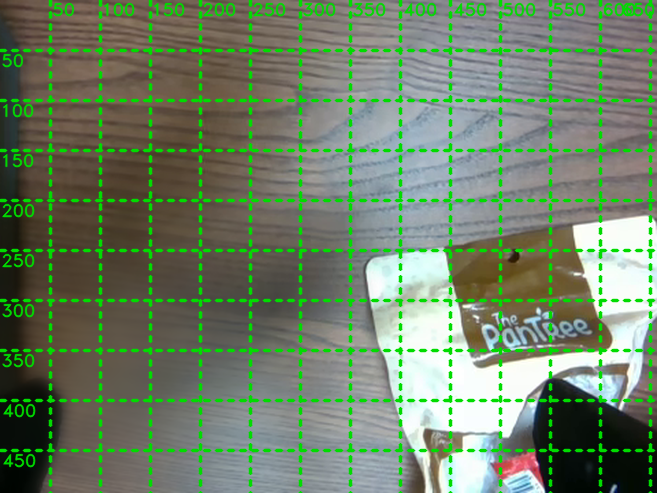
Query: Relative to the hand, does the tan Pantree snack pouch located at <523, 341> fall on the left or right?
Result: right
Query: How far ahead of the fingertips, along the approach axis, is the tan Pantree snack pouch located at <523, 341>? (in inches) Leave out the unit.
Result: 5.2
